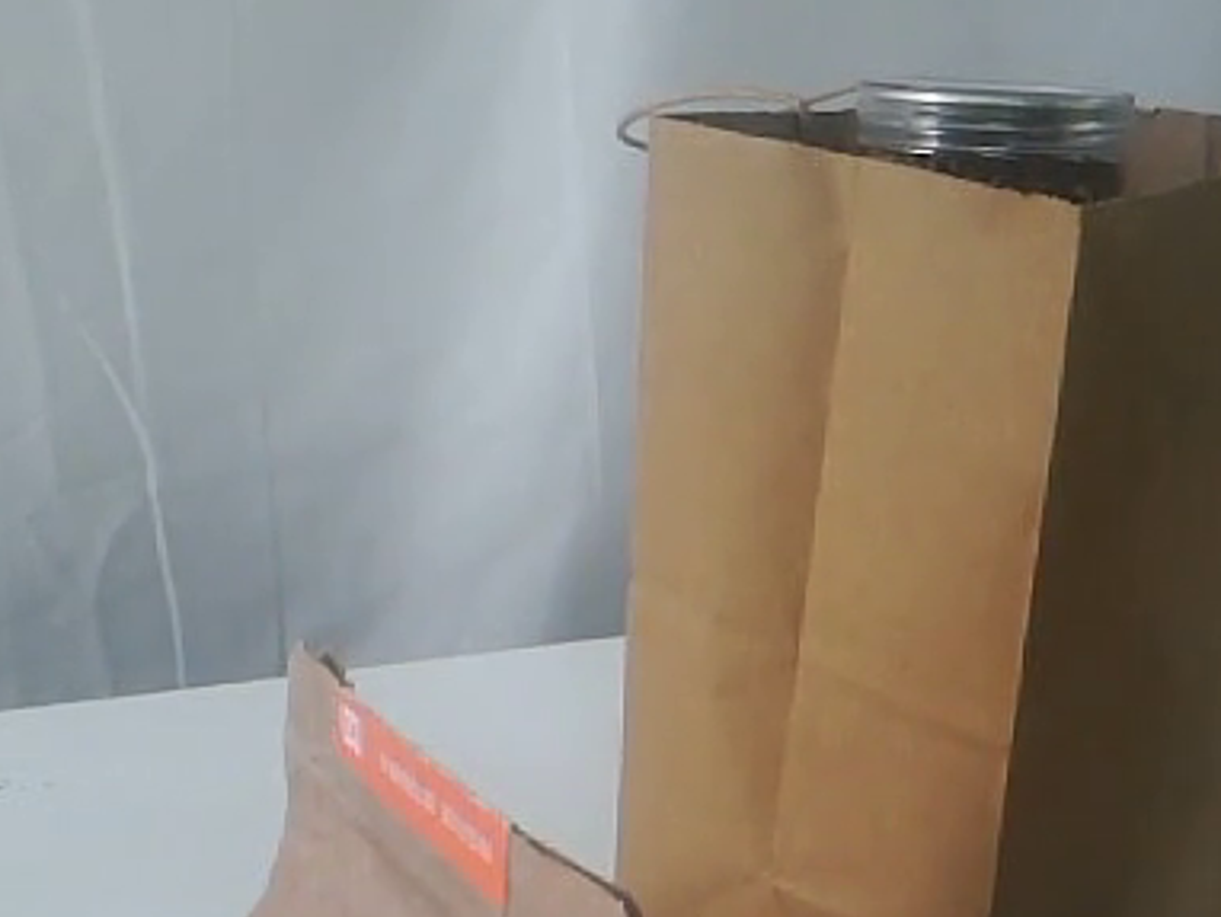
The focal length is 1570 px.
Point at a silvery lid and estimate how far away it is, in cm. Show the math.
Pixel: (925, 116)
Endpoints: (857, 116), (1129, 122)
Span in pixels = √((1129 − 857)² + (122 − 116)²) = 272 px
Physical span ≈ 7.0 cm
Distance from the camera = focal length × physical span / span in pixels = 1570 × 7.0 / 272 = 40.4 cm
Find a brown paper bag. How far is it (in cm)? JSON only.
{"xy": [995, 448], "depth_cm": 36.2}
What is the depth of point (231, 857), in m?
0.579
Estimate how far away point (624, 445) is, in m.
0.858
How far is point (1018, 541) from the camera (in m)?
0.365
